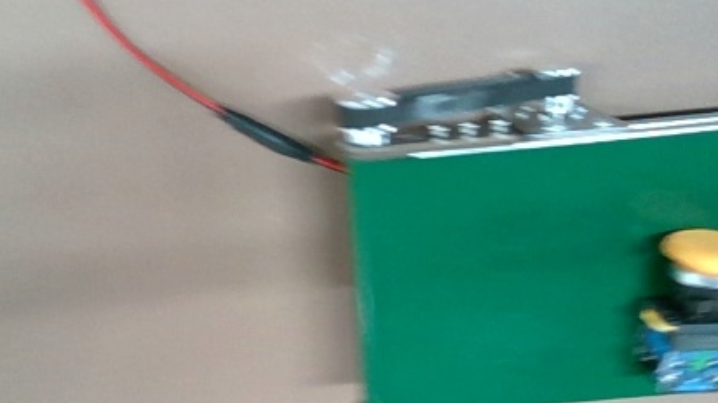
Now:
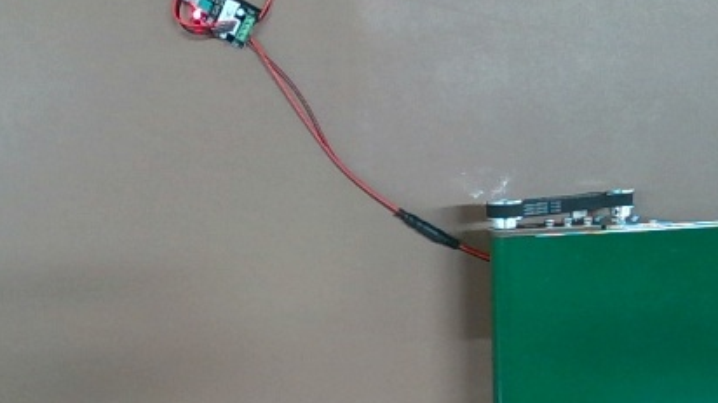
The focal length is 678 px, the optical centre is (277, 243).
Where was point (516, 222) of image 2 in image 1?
[389, 134]
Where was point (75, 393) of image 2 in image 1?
out of view
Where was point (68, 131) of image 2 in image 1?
out of view
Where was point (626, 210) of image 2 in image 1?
[565, 101]
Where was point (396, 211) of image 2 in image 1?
[215, 109]
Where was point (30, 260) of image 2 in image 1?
out of view
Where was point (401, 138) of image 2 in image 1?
out of view
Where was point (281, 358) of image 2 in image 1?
[77, 322]
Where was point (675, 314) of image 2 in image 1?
[626, 265]
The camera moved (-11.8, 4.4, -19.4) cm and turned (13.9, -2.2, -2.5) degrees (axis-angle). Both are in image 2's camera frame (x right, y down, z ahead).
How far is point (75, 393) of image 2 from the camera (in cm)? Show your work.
Same point in image 1: out of view, so can't triangulate
Depth by eye ≈ 61.1 cm
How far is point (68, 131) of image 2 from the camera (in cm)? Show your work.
Same point in image 1: out of view, so can't triangulate
Depth by eye ≈ 57.5 cm
